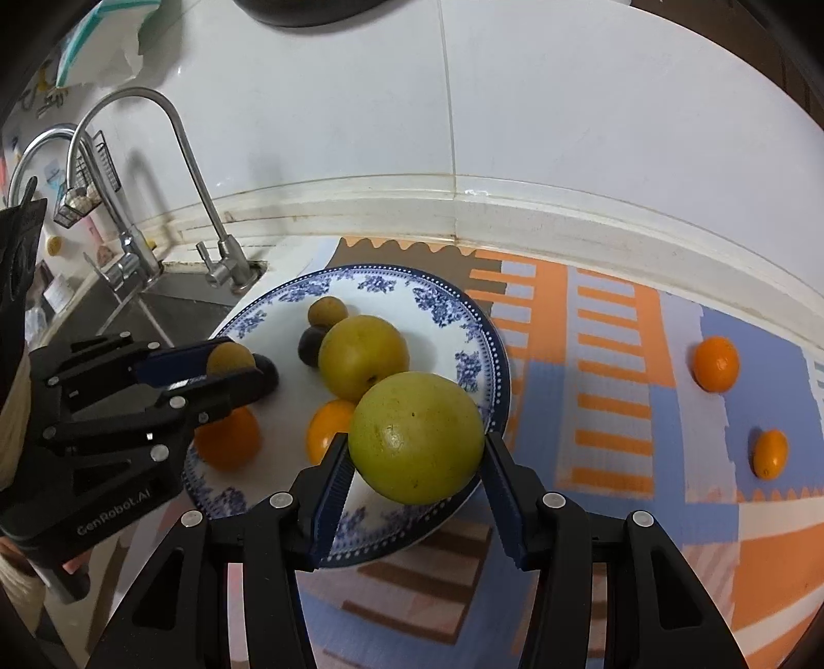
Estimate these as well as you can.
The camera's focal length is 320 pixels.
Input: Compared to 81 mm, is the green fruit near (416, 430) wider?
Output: nope
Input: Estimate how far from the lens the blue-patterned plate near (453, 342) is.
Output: ~19.3 cm
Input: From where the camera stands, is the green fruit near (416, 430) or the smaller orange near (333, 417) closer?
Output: the green fruit
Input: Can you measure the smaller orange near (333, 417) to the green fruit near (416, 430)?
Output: ~6.6 cm
